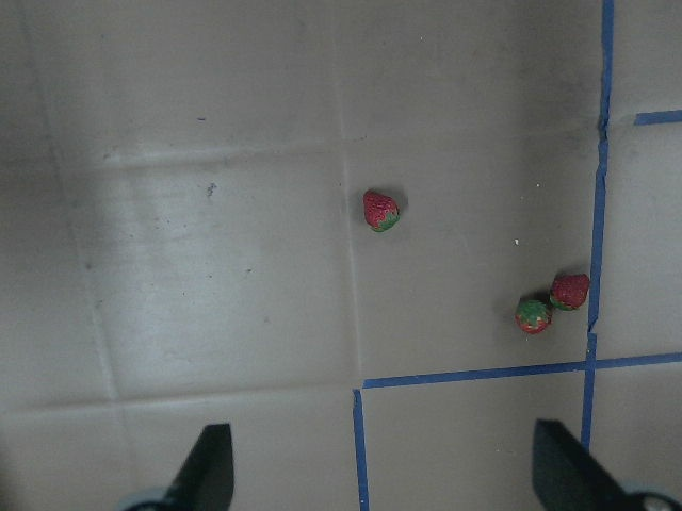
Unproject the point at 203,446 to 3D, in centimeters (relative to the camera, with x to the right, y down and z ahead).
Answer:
(-3.7, 5.0, 13.1)

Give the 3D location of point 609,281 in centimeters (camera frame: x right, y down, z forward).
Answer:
(25.7, 2.4, 47.6)

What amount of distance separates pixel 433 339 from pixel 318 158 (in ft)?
0.682

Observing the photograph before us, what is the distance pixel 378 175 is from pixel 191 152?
16.7cm

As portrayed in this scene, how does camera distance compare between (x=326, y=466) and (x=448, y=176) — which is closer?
(x=448, y=176)

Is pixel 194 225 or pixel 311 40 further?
pixel 194 225

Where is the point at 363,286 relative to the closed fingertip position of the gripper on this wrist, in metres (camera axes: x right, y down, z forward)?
(0.008, -0.029, 0.312)

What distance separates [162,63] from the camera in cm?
41.5

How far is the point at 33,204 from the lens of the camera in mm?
446

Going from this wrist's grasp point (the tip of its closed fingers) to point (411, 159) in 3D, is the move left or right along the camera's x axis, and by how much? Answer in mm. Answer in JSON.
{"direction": "right", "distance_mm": 50}

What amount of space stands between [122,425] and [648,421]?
550mm

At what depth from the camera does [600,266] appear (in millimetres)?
472

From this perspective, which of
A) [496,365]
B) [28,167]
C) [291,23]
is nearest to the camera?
[291,23]

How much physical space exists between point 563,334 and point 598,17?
0.289 meters

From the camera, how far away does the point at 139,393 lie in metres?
0.499

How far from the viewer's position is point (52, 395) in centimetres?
49.7

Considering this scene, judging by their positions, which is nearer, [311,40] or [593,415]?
[311,40]

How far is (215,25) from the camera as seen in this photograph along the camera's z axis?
408 millimetres

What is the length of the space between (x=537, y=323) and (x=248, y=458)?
0.324 meters

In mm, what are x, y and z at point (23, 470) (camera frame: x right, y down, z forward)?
(-337, 226, 521)

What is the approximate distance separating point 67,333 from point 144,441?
0.448ft

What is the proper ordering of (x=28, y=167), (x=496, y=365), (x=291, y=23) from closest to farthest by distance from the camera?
(x=291, y=23), (x=28, y=167), (x=496, y=365)

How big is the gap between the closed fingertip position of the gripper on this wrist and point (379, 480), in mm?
417

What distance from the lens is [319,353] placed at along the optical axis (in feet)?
1.609

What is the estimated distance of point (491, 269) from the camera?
470 mm

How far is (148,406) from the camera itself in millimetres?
502

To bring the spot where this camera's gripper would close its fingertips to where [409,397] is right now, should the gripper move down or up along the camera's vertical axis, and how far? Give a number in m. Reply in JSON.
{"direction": "down", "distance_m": 0.086}
